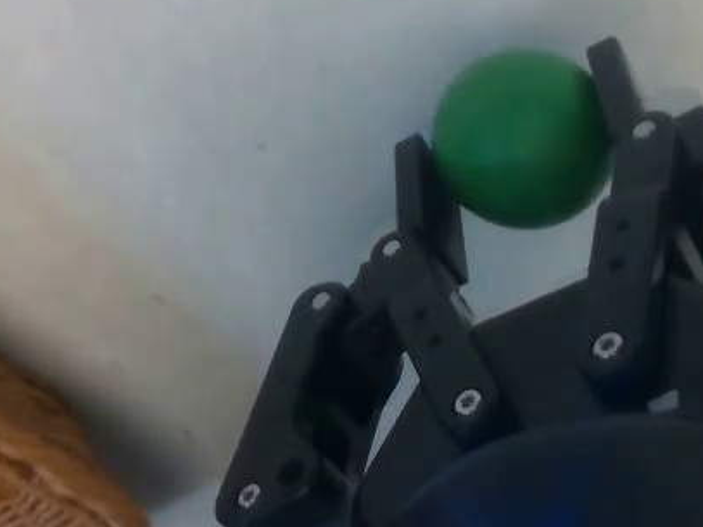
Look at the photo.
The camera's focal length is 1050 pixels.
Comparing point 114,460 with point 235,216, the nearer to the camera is point 235,216.
